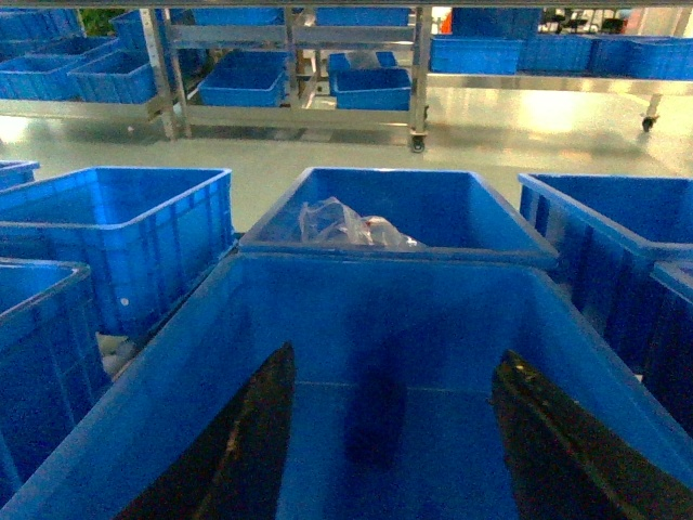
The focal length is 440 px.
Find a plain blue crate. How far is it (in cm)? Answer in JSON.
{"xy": [450, 211], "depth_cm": 91.0}
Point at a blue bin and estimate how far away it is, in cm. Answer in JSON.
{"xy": [450, 316], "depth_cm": 46.6}
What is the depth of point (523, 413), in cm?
8.6
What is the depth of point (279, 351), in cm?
11.6
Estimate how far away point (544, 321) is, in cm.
39.5
